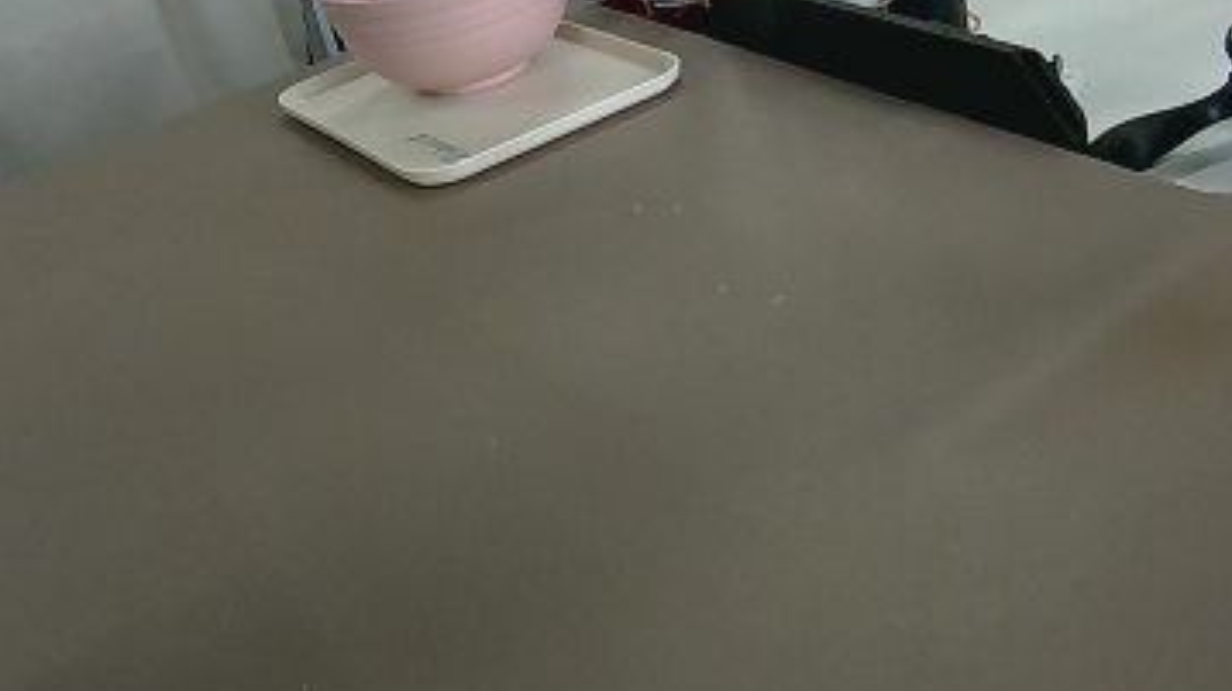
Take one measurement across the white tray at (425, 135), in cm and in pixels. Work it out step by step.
Actual size ≈ 27.0 cm
Edge pixels: (327, 134), (676, 73)
Size in the image = sqrt((676 - 327)^2 + (134 - 73)^2) = 354 px
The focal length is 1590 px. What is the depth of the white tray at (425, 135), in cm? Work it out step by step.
Distance = focal length * actual size / size in the image = 1590 * 27.0 / 354 = 121.3 cm
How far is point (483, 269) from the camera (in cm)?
92.4
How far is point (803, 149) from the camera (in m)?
0.973
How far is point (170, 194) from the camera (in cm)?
116.4
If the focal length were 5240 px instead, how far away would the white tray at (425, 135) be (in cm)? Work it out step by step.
Distance = focal length * actual size / size in the image = 5240 * 27.0 / 354 = 399.7 cm
